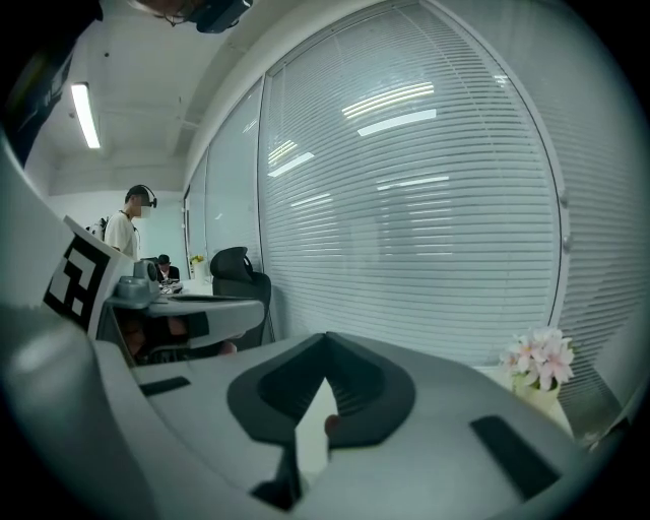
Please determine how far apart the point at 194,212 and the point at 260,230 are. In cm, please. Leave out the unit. 166.9
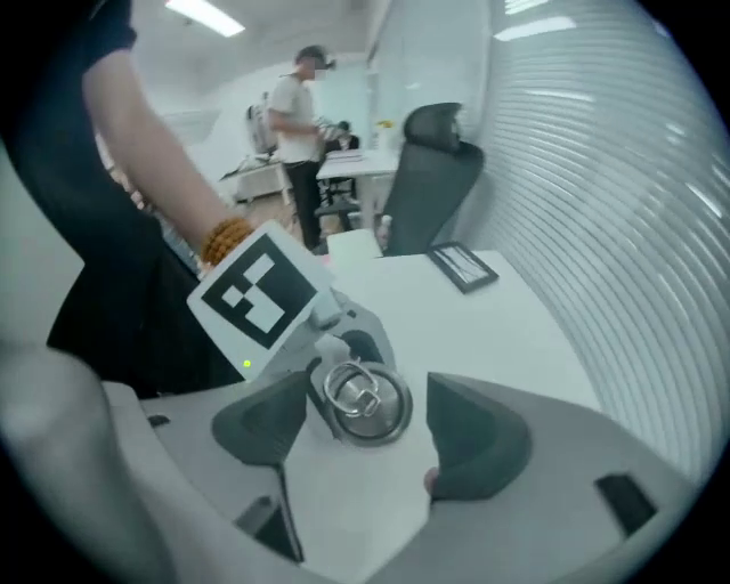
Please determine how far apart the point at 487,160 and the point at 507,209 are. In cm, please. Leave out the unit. 18.0
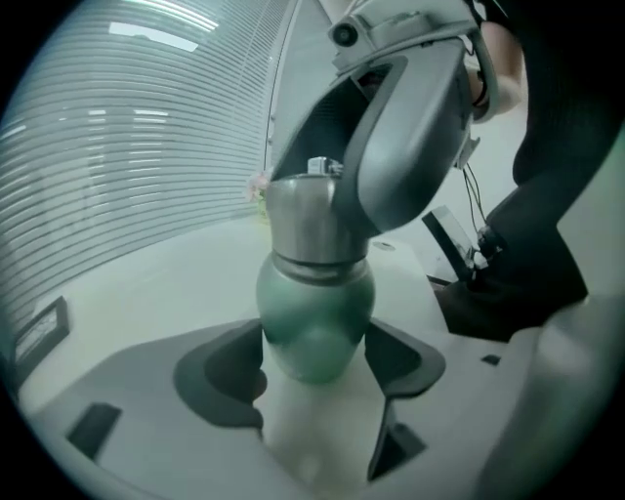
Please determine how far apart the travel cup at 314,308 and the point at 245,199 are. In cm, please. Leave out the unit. 57.9
